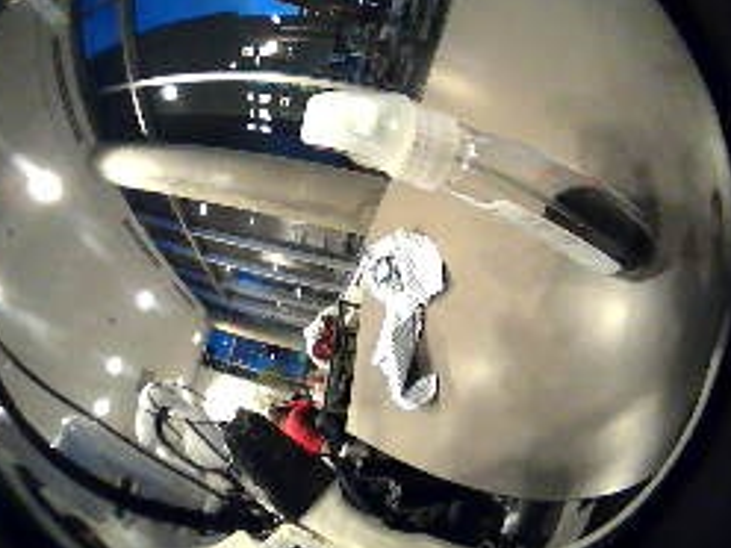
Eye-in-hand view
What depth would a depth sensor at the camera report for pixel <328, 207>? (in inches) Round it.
76 inches
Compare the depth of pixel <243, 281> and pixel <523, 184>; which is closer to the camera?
Pixel <523, 184>
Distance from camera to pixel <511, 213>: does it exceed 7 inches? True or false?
False
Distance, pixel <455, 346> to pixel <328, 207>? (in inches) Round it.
72 inches
